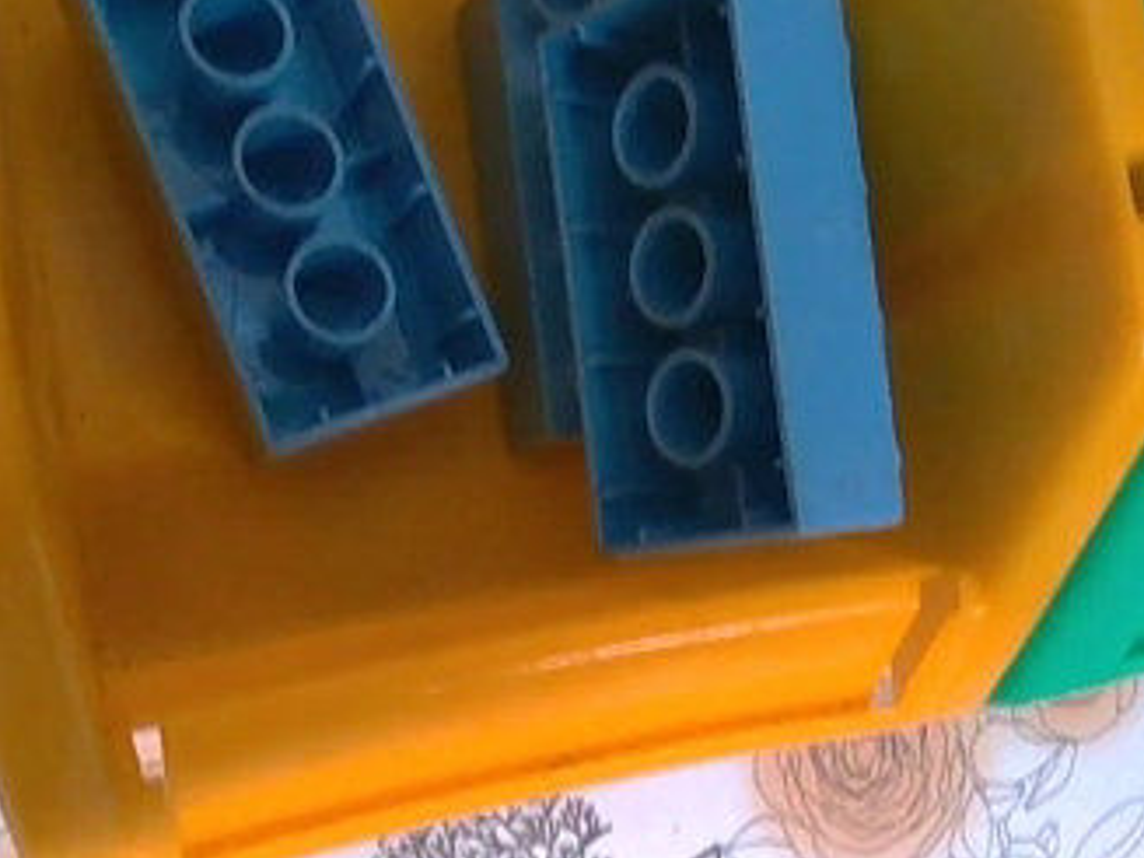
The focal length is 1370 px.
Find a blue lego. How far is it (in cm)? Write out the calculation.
Position in the image: (222, 5)
Endpoints: (164, 196), (401, 102)
Apparent span = sqrt((401 - 164)^2 + (196 - 102)^2) = 255 px
Physical span: about 3.0 cm
Distance = focal length * physical span / apparent span = 1370 * 3.0 / 255 = 16.1 cm
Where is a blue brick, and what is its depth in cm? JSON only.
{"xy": [729, 327], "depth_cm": 15.6}
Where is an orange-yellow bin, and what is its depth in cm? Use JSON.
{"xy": [369, 635], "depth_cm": 14.9}
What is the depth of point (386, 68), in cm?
16.1
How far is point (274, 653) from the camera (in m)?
0.144
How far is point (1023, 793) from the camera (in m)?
0.221
